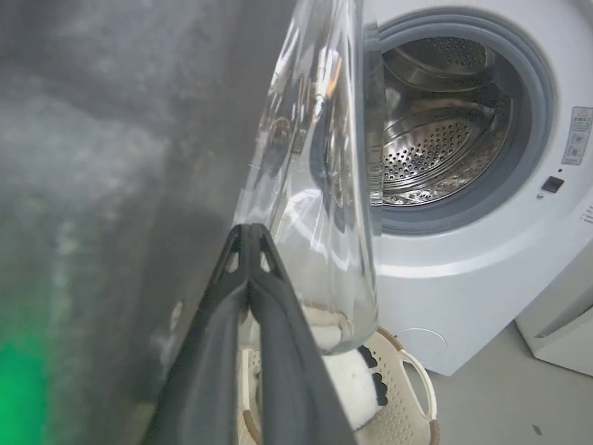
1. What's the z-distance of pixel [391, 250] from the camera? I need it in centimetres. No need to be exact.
From the viewpoint of this photo, pixel [391, 250] is 58 centimetres away.
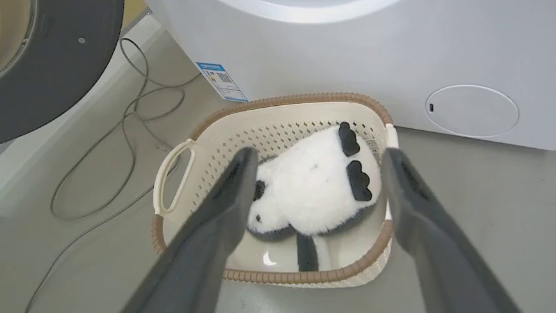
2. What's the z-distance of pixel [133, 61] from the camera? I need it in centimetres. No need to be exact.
From the viewpoint of this photo, pixel [133, 61] is 108 centimetres away.
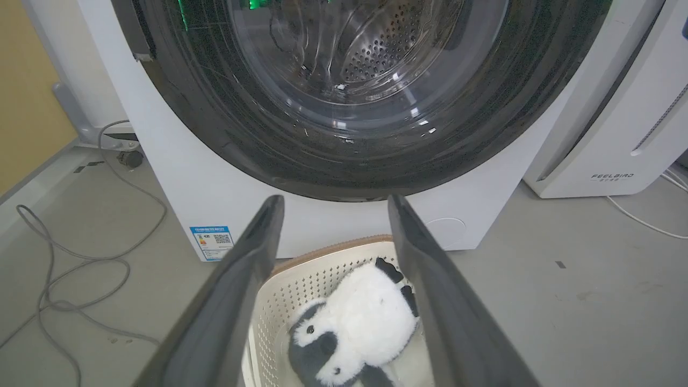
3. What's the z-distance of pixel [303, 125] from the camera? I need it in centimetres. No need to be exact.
From the viewpoint of this photo, pixel [303, 125] is 36 centimetres away.
